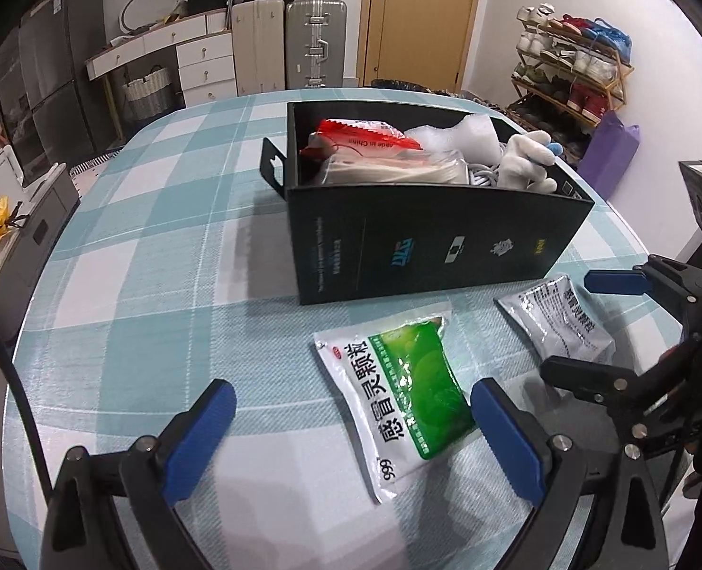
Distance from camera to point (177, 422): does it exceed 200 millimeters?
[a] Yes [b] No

b

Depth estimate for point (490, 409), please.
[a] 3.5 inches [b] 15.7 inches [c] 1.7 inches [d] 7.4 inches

a

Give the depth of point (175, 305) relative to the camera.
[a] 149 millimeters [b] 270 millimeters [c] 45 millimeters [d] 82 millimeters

a

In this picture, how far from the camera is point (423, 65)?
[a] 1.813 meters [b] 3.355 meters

a

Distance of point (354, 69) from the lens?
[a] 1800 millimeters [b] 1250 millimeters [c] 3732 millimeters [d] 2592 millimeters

a

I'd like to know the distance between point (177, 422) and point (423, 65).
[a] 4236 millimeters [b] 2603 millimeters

b

